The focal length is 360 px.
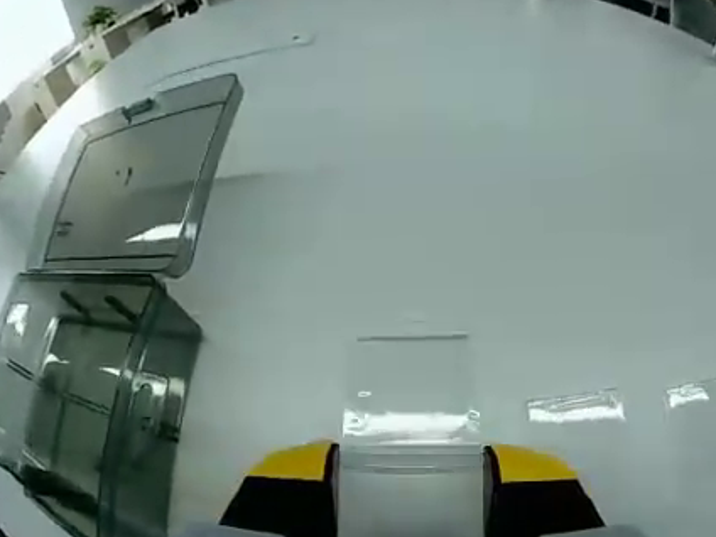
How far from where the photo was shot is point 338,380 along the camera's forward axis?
5.67 inches

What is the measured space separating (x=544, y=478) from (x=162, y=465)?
146mm

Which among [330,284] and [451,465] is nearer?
[451,465]

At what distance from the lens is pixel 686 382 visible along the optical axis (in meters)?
0.110

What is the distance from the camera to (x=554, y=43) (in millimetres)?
352

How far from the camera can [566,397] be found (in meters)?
0.123

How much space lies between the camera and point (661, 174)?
0.626 feet

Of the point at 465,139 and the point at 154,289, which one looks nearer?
the point at 154,289

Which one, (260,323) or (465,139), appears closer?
(260,323)

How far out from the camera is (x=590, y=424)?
11.4cm

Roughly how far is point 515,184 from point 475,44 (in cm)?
26.2

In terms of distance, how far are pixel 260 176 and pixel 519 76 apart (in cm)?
25.8

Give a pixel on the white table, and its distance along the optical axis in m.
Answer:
(591, 183), 0.191 m

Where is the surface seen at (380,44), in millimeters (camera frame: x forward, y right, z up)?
(358, 19, 264)

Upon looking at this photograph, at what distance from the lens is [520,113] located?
0.797ft

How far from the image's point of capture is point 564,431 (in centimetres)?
11.5

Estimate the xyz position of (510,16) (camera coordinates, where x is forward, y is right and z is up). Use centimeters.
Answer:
(42.9, 23.0, 41.7)

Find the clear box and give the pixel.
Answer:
[85, 399]

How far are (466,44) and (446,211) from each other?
0.943ft

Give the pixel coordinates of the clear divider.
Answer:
(412, 389)
